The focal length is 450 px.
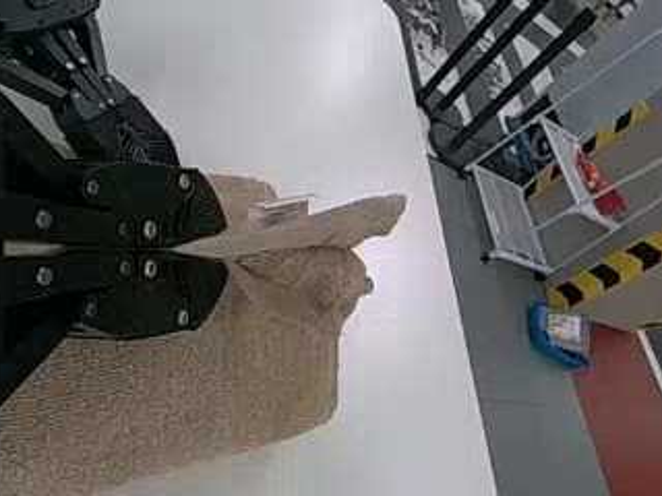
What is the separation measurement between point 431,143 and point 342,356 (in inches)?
83.20

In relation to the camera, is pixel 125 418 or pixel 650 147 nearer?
pixel 125 418

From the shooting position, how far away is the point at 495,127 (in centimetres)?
277.4

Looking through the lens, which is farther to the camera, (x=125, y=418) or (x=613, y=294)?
(x=613, y=294)

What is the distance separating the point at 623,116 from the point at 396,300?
2147 millimetres

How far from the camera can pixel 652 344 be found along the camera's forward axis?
2.580 metres

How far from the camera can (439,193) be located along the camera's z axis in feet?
7.038

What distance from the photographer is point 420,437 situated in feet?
1.208

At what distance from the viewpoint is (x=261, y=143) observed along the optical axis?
0.460 metres

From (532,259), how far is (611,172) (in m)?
0.547

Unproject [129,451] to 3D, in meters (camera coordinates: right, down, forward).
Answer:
(-0.109, 0.111, 0.257)

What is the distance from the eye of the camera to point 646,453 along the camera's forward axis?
196.9 cm

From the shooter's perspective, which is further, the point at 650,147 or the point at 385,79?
the point at 650,147

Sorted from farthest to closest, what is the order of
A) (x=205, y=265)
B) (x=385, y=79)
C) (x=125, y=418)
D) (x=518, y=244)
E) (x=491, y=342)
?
(x=518, y=244) → (x=491, y=342) → (x=385, y=79) → (x=125, y=418) → (x=205, y=265)

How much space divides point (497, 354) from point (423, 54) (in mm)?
2052

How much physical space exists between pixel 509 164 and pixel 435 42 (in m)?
1.162

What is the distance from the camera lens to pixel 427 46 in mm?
3010

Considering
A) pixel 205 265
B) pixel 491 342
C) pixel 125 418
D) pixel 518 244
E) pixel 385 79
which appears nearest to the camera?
pixel 205 265

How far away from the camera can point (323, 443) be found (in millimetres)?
329

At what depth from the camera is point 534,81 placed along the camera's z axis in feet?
12.344

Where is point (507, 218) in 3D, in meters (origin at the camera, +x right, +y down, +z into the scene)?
(0.887, -0.151, 2.169)

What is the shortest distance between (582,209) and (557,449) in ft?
3.139

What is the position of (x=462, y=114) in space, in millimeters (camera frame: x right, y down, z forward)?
(811, -825, 2694)
